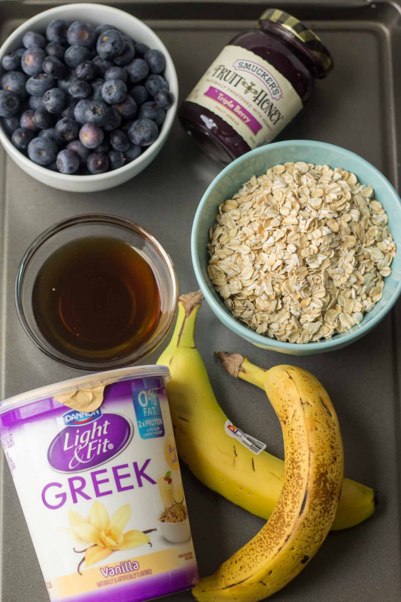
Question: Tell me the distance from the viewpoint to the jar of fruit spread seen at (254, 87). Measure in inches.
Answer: about 20.0 inches

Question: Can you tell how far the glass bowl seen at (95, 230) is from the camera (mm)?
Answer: about 540 millimeters

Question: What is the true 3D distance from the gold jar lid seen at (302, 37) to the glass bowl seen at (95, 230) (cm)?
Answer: about 18.3 centimeters

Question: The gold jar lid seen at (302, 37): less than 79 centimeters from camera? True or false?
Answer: true

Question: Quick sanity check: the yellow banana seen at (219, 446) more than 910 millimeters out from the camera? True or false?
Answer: false

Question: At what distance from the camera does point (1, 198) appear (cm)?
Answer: about 55.3 centimeters

